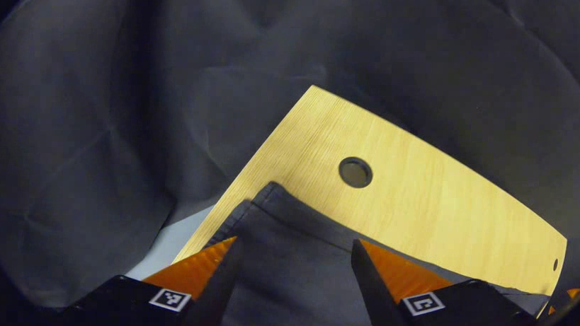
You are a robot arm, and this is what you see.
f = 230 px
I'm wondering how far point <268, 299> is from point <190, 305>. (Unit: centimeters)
19.5 centimeters.
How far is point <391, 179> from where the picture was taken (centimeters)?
35.8 centimeters.
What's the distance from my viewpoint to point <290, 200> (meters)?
0.306 meters.
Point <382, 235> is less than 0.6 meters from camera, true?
Yes.
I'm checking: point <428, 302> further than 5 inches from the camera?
No.
